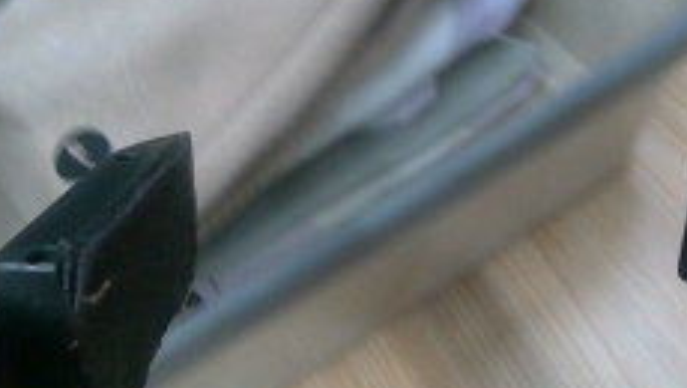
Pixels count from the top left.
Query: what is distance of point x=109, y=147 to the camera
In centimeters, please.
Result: 17.0
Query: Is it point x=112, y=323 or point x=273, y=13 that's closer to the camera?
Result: point x=112, y=323
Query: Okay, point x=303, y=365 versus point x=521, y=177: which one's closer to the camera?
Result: point x=521, y=177
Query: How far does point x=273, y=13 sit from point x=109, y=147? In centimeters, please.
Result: 5.5
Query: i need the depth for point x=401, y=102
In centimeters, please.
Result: 20.5
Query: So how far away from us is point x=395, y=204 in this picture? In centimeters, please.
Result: 14.3
